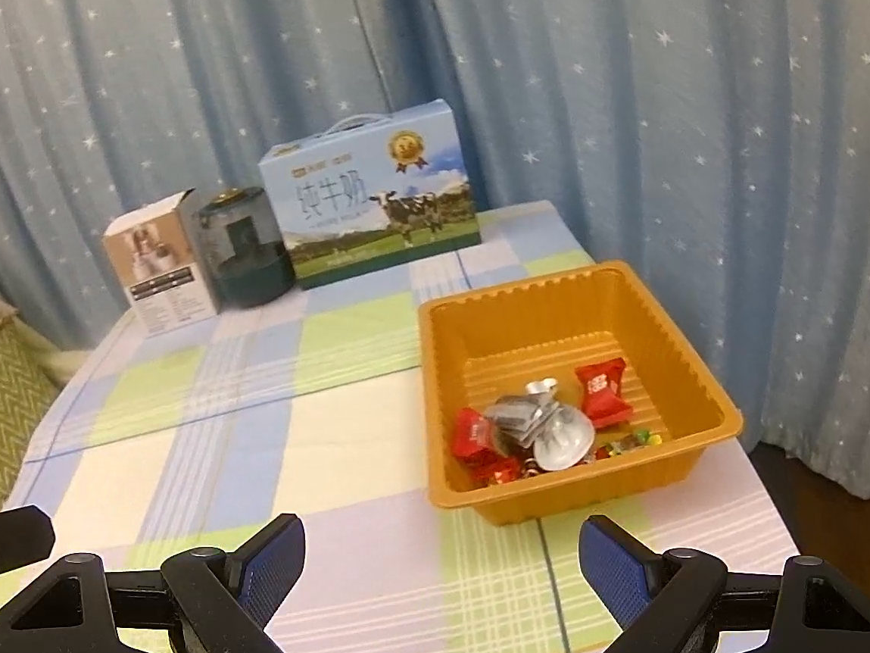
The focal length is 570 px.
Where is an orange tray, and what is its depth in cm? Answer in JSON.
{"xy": [709, 388], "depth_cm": 37.4}
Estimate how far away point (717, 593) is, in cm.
7.8
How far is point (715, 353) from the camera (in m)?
1.033
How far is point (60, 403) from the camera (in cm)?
71.9
